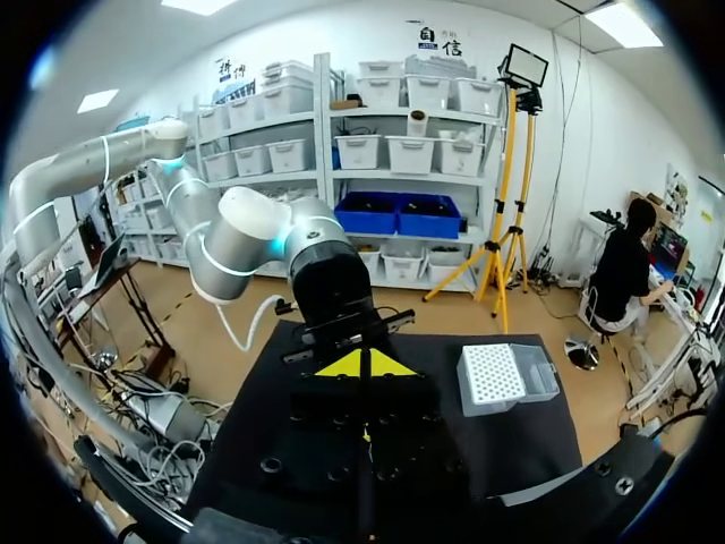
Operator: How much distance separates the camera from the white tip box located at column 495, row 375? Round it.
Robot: 0.3 m
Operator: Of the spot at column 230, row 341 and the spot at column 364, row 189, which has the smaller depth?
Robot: The spot at column 230, row 341
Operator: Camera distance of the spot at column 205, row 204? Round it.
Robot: 0.3 m
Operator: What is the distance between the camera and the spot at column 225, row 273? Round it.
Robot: 0.3 m
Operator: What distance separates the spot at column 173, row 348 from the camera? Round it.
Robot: 1.3 m
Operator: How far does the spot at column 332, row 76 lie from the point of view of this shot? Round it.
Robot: 1.4 m
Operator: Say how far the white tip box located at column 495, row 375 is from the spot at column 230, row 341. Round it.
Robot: 1.7 m
